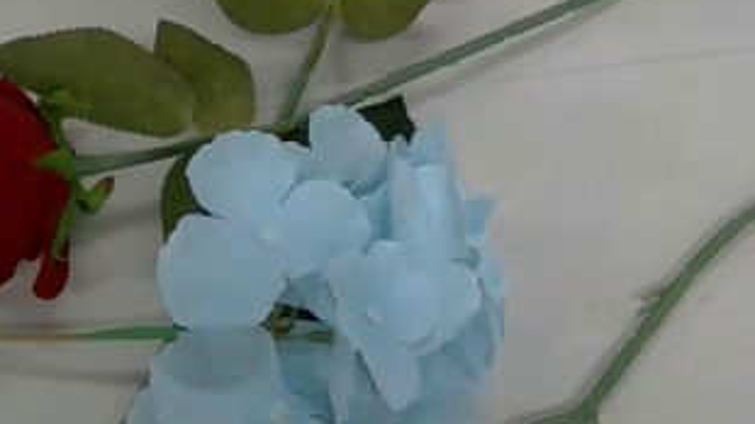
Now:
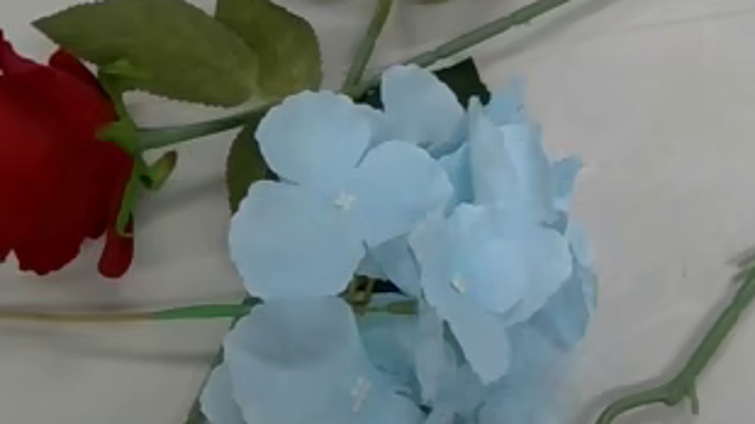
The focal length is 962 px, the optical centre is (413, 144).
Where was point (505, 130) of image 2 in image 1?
[422, 171]
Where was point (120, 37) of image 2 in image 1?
[61, 69]
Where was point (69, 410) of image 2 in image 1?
out of view
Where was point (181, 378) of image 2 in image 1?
[109, 398]
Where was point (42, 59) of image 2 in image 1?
out of view
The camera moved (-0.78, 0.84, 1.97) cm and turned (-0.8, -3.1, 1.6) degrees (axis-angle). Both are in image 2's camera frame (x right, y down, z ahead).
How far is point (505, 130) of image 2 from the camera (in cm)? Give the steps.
Same point in image 1: (422, 171)
Lens distortion: small
With the camera's turn undone = (422, 171) rotated by (0.8, 3.1, -1.6) degrees = (475, 157)
Disparity in x = 475 − 505 = -30 px
Pixels from centre = 475 − 413 = 62 px
Depth = (focal length × move right − pixels from centre × move ahead) ÷ disparity = (962 × (-0.78) − 62 × 1.97) ÷ (-30) = (-750.36 − 122.14) ÷ (-30) = -872.5 ÷ (-30) = 29.1 cm
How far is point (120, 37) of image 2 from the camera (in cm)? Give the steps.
Same point in image 1: (61, 69)
Lens distortion: small
With the camera's turn undone = (61, 69) rotated by (0.8, 3.1, -1.6) degrees = (116, 66)
Disparity in y = 66 − 37 = 29 px
Pixels from centre = 66 − 144 = -78 px
Depth = (focal length × move down − pixels from centre × move ahead) ÷ disparity = (962 × 0.84 − (-78) × 1.97) ÷ 29 = (808.08 − (-153.66)) ÷ 29 = 961.74 ÷ 29 = 33.2 cm
